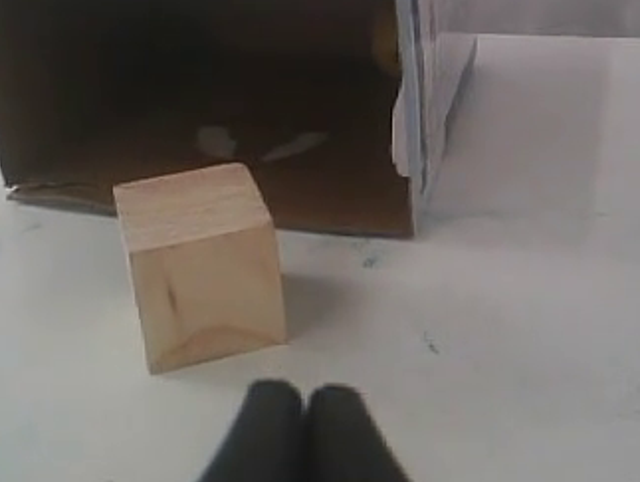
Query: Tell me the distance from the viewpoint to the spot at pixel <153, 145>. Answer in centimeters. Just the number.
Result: 58.4
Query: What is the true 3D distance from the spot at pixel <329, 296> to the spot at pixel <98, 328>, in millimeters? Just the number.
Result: 106
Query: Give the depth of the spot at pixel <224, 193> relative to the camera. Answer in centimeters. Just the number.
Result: 41.5
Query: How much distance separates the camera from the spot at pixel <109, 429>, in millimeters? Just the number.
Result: 384
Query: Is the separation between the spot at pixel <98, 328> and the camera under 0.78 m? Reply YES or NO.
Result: YES
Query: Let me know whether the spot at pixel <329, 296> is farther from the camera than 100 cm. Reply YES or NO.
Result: NO
